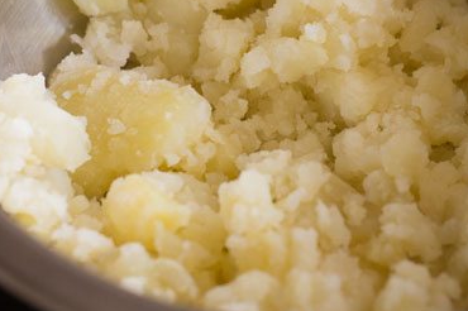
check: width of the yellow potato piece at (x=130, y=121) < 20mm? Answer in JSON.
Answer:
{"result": false}
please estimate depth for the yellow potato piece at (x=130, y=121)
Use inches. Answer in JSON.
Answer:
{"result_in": 13.3}
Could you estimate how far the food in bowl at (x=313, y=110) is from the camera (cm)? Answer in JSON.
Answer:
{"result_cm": 36.1}
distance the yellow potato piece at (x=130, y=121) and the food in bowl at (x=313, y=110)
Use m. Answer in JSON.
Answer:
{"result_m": 0.047}
